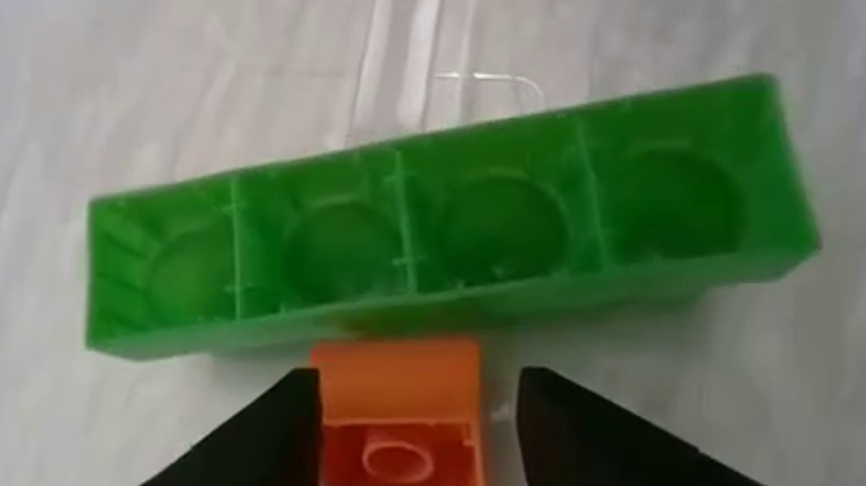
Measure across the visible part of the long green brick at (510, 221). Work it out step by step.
Real size ≈ 12.5 cm
Endpoints: (88, 295), (798, 172)
Size in the image = √((798 − 88)² + (295 − 172)²) = 721 px
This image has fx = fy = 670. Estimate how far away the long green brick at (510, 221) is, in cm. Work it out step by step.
Distance from the camera = focal length × real size / size in the image = 670 × 12.5 / 721 = 11.6 cm
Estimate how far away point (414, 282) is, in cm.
11.6
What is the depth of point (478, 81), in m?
0.165
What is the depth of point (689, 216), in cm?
11.0
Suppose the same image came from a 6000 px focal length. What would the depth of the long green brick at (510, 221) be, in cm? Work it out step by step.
Distance from the camera = focal length × real size / size in the image = 6000 × 12.5 / 721 = 104.0 cm
